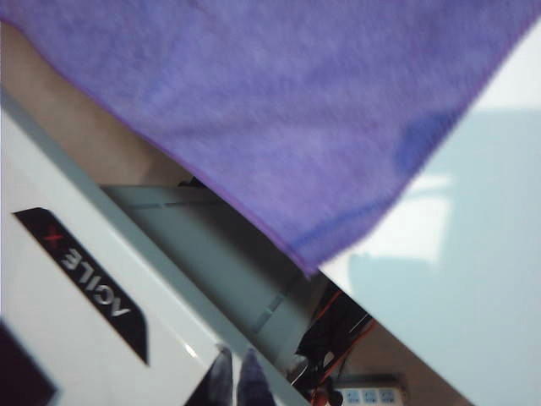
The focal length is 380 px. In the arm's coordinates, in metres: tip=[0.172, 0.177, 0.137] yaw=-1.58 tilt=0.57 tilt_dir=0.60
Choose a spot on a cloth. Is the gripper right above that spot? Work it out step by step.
Cloth: pixel (305, 109)
Going straight down, the gripper lands at: (331, 259)
Offset right in the image ≈ -0.016 m
Offset up in the image ≈ 0.075 m
Image right, in the arm's axes = (cos(yaw), sin(yaw)) = (cos(-1.58), sin(-1.58)) = (-0.009, -1.000)
Image up, in the arm's axes = (-sin(yaw), cos(yaw)) = (1.000, -0.009)
Move = offset right × image right + offset up × image up = -0.016 × (-0.009, -1.000) + 0.075 × (1.000, -0.009) = (0.075, 0.015) m
Goal = tip + move = (0.172, 0.177) + (0.075, 0.015) = (0.247, 0.192) m
Distance to move = √(0.075² + 0.015²) = 0.076 m
Lined up (within 0.02 m)? 0.076 ≥ 0.02, so no
